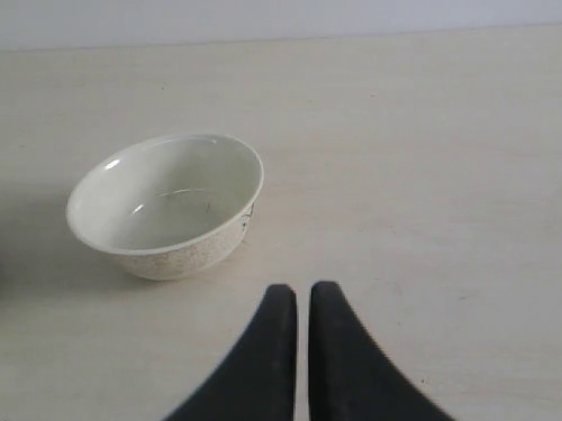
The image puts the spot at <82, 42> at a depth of 69.2 cm.
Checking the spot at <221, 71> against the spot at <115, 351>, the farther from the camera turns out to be the spot at <221, 71>.
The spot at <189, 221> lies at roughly 40.6 cm from the camera.
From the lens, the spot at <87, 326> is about 34.9 cm away.
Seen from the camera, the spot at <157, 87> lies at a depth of 59.7 cm.
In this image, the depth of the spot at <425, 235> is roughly 37.2 cm.
